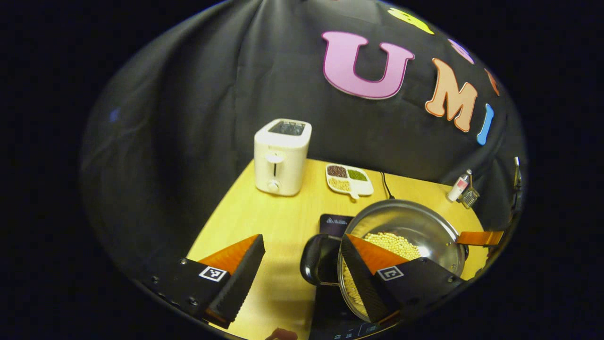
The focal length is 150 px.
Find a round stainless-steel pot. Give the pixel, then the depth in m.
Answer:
(406, 236), 0.225 m

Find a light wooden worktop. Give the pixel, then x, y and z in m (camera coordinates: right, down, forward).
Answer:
(278, 222), at (-0.047, 0.115, 0.291)

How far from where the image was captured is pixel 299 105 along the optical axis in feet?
1.496

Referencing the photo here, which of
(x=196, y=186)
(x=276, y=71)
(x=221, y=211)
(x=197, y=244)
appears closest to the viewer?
(x=197, y=244)

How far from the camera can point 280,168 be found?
1.027 ft

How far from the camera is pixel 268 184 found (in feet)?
1.098

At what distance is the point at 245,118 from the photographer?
0.488 metres

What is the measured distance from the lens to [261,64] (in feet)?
1.219

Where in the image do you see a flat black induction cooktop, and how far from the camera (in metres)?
(335,225), 0.254 metres

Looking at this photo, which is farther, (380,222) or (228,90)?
(228,90)

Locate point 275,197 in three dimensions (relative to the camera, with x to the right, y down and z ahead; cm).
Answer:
(-6.2, 6.7, 35.3)

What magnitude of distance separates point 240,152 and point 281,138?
1.048ft

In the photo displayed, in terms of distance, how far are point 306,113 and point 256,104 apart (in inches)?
6.97

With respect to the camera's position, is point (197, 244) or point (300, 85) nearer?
point (197, 244)

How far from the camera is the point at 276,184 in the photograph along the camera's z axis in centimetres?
33.2

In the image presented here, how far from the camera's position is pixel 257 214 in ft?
0.975

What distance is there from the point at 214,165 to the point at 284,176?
337mm

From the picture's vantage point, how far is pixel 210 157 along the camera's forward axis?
46.4 centimetres

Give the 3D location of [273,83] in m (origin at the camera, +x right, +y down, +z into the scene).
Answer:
(-0.094, -0.339, 0.414)

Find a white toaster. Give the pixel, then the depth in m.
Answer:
[282,156], 0.298 m

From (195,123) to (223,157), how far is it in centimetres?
19.3
